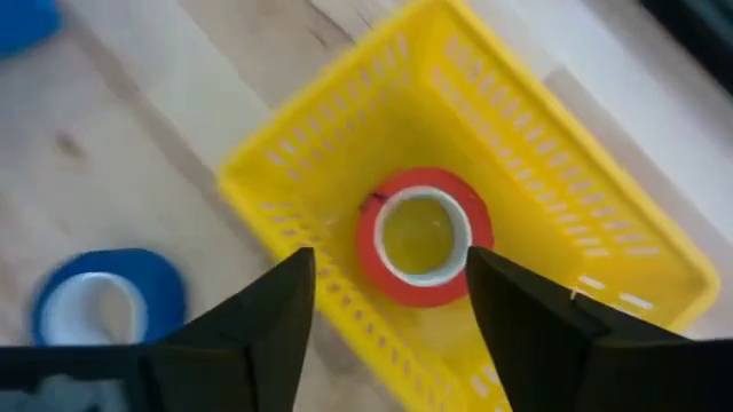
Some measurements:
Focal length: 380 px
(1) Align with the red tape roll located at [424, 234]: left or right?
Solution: From what I can see, right.
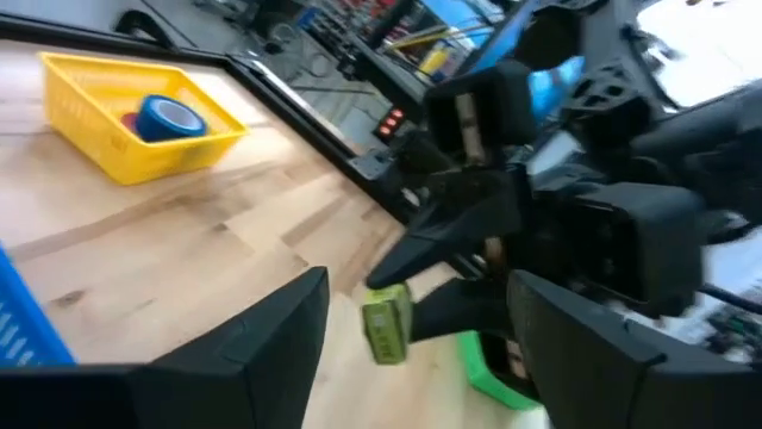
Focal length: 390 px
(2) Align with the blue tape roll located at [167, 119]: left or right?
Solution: From what I can see, left.
